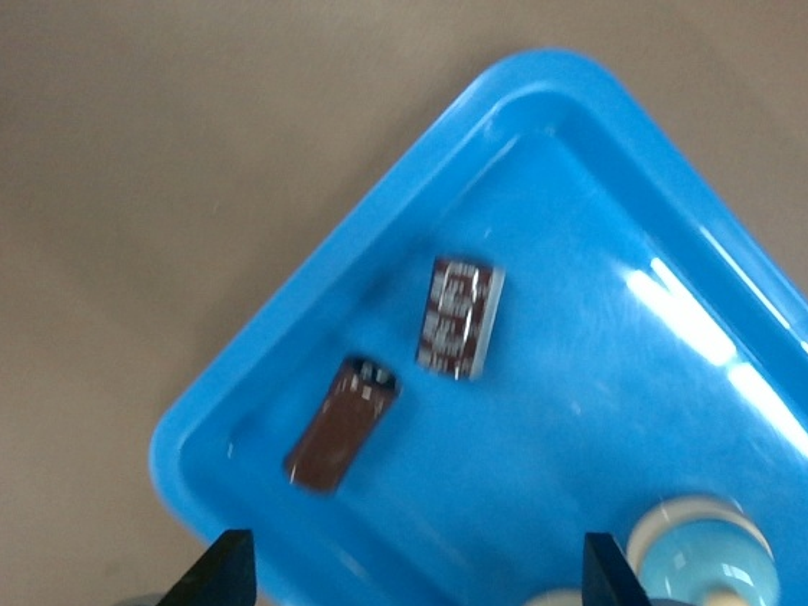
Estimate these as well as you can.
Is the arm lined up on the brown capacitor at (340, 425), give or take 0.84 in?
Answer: No
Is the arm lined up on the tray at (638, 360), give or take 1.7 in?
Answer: No
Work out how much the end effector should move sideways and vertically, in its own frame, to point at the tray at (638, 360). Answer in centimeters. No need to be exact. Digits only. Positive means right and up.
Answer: (9, 5)
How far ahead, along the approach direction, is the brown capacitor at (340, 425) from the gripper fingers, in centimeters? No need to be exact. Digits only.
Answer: 8
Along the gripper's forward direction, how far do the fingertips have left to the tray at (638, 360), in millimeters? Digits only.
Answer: 90
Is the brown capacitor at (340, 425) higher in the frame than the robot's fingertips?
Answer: Yes
